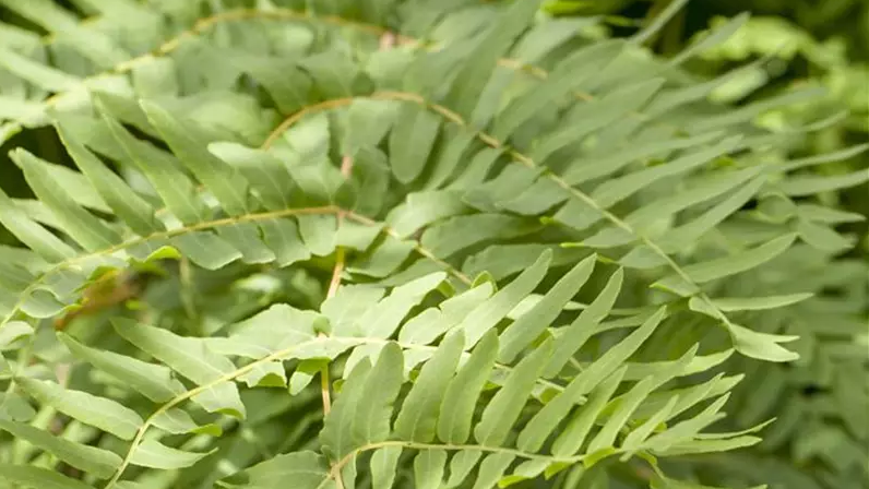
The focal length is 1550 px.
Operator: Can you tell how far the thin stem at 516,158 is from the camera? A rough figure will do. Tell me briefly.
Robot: I'd say 63 cm.
